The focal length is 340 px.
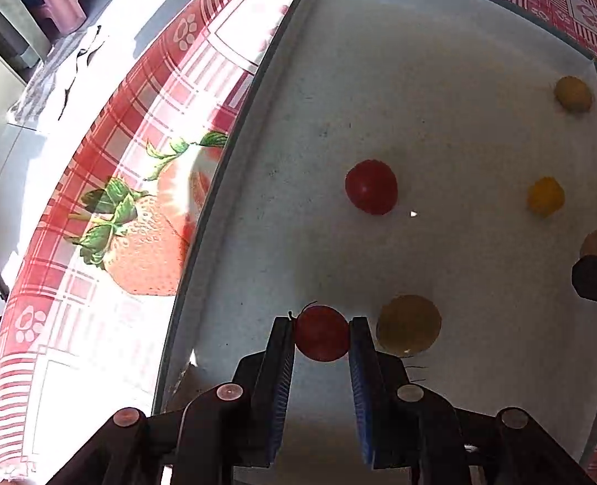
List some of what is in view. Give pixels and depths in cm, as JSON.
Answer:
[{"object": "pale yellow tomato", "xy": [573, 93], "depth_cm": 15.9}, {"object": "bright yellow-orange tomato", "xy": [545, 196], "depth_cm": 14.4}, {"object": "dull yellow tomato", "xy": [408, 326], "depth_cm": 12.6}, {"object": "small round red cherry tomato", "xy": [321, 334], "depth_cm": 11.4}]

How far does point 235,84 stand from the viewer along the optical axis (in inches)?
6.53

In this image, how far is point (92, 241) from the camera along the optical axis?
13.4cm

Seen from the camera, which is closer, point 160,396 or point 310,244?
point 160,396

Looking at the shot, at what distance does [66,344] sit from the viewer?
12.7 cm

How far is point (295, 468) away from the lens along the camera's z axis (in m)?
0.130

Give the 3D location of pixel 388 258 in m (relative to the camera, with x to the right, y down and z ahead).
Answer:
(0.040, 0.007, 0.151)

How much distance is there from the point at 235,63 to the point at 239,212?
83 millimetres

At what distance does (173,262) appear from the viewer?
0.151 meters

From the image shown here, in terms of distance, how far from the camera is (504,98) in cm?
17.1

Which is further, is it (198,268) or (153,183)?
(153,183)

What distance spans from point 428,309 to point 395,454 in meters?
0.076

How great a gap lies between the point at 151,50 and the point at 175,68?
0.024 meters

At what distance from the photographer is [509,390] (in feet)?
0.453

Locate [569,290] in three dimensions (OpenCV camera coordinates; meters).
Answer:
(0.153, 0.028, 0.148)

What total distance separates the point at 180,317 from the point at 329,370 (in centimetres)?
6.8

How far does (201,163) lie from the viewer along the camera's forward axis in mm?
159

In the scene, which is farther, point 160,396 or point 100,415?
point 100,415
